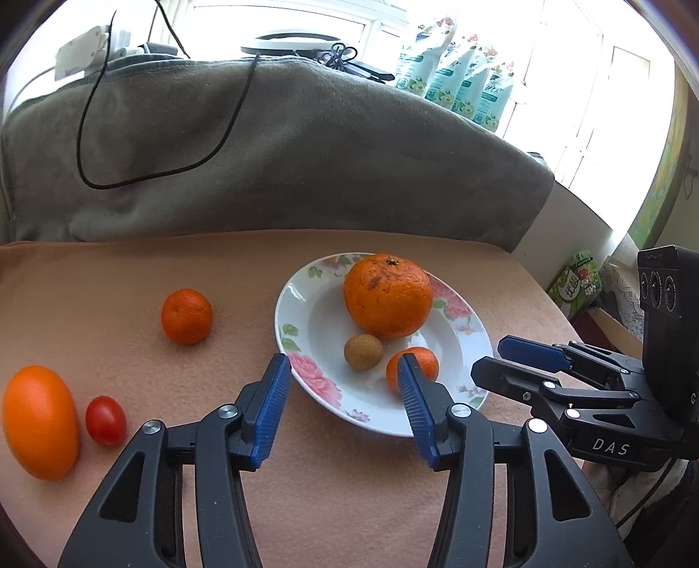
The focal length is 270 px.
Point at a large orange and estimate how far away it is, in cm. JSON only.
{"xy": [387, 290], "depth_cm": 18.9}
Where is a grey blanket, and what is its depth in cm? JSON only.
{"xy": [323, 148], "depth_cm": 22.3}
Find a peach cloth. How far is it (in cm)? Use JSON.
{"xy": [340, 493], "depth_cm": 12.5}
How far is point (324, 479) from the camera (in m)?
0.13
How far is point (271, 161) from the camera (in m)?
0.21
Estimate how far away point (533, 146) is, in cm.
111.3
